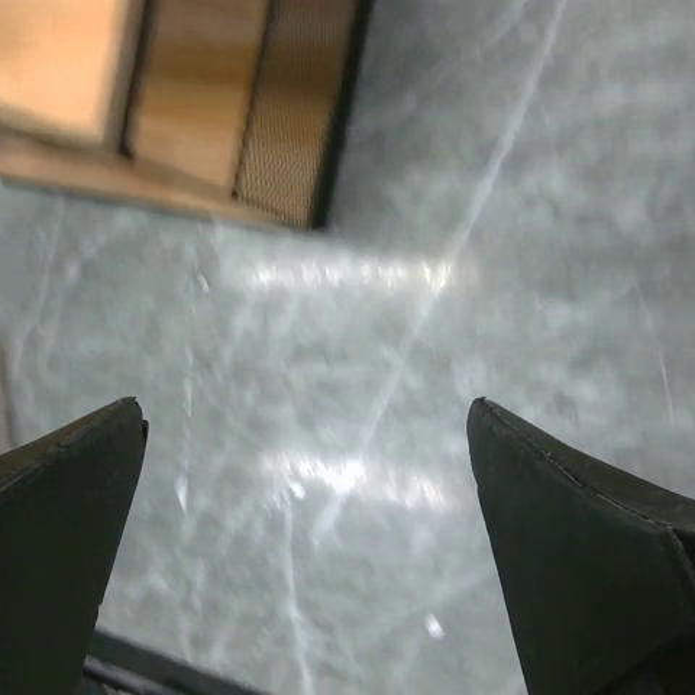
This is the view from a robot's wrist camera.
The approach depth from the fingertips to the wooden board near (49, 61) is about 11.3cm.
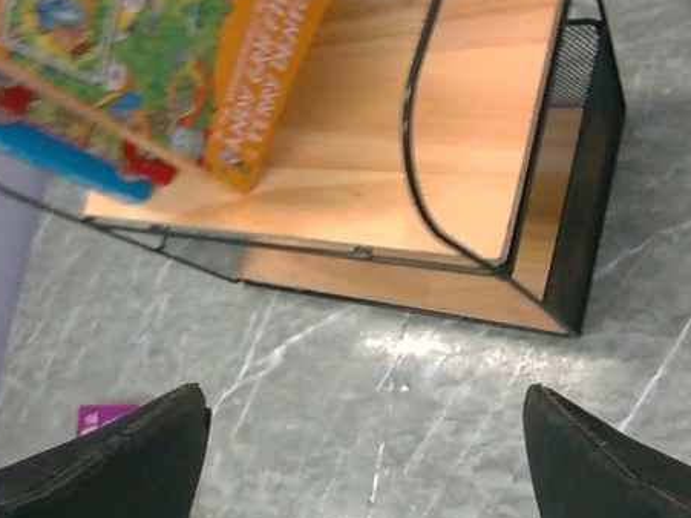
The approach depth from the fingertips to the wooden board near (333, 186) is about 15.9cm.
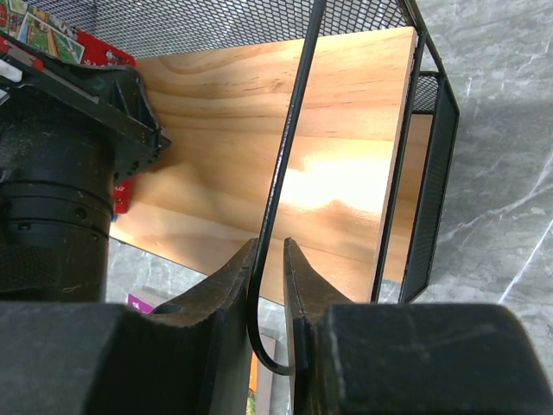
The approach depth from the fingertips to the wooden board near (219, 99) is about 11.6cm.
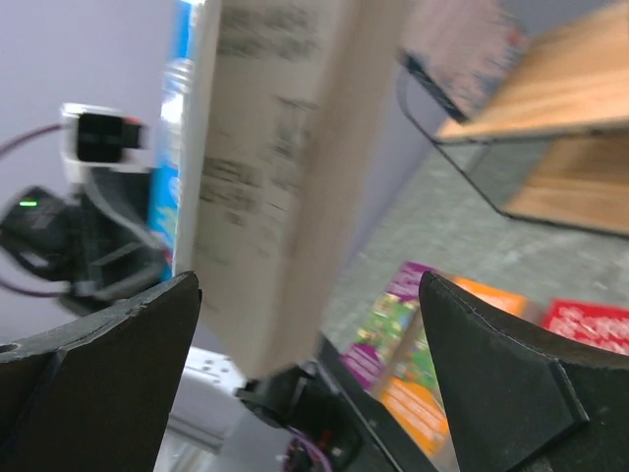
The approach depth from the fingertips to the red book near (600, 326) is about 7.7cm.
